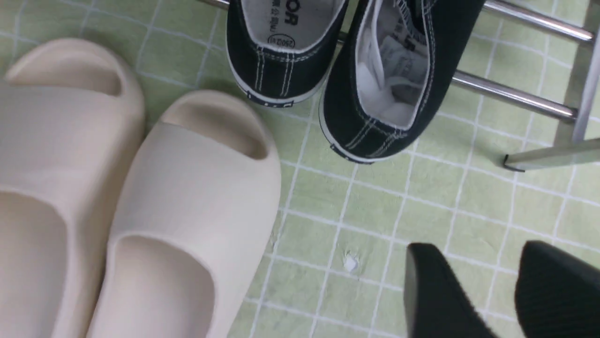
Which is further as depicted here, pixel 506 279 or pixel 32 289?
pixel 506 279

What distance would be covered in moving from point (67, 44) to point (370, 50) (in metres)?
0.24

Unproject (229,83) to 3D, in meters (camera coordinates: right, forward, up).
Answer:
(-0.059, 0.352, 0.074)

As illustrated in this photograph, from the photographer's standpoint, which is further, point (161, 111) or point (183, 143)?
point (161, 111)

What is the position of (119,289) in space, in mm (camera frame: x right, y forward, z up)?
(-132, 310, -85)

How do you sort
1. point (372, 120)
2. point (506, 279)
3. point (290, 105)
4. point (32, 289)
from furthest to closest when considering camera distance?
point (506, 279), point (32, 289), point (290, 105), point (372, 120)

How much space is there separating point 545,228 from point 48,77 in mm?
433

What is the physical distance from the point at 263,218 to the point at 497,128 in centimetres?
22.1

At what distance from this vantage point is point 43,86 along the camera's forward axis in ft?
0.98

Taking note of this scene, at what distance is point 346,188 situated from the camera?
36.3 centimetres

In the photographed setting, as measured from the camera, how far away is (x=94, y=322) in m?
0.30

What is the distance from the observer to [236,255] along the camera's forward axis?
11.67 inches

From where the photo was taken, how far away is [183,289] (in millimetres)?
334

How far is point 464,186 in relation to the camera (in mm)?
372

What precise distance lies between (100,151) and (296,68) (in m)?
0.16

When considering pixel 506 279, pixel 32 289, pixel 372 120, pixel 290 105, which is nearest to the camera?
pixel 372 120

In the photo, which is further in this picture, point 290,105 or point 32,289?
point 32,289

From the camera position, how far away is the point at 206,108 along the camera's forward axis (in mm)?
338

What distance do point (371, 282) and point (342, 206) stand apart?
0.07 meters

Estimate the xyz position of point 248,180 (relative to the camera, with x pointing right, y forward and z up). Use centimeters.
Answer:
(-3.8, 30.9, -0.5)

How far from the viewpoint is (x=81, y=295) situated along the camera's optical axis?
12.11 inches

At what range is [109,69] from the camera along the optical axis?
331 mm

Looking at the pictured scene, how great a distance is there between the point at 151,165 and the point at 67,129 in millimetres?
60
